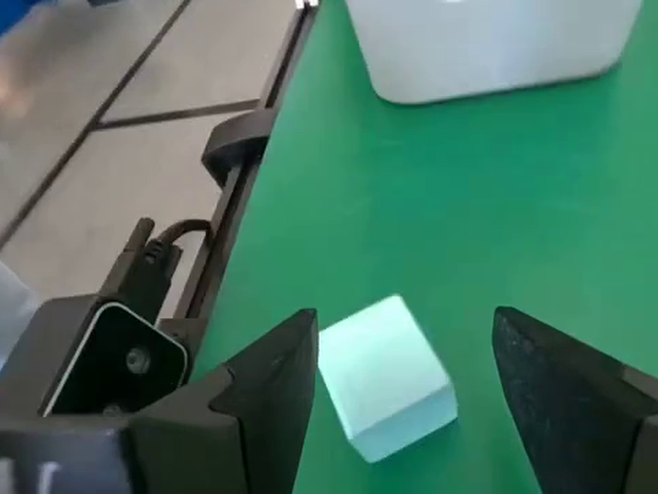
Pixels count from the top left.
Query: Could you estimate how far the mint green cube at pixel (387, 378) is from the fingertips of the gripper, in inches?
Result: 0.6 in
